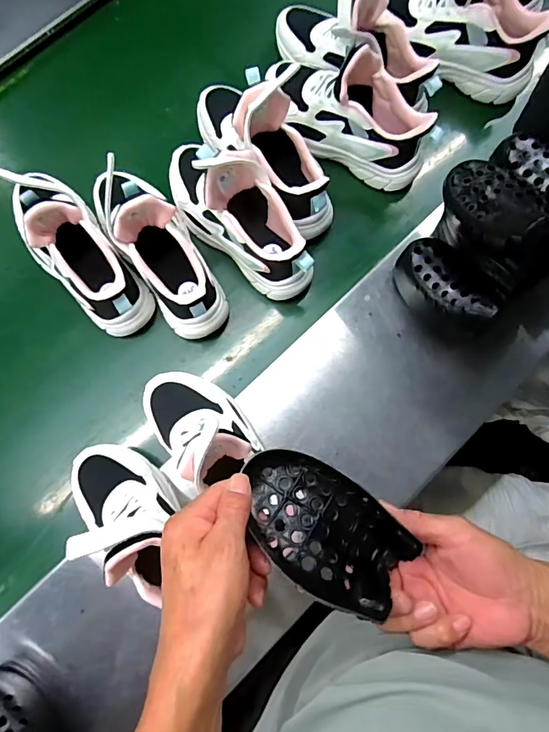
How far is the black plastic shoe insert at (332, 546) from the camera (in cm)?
35.5
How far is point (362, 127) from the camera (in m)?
0.55
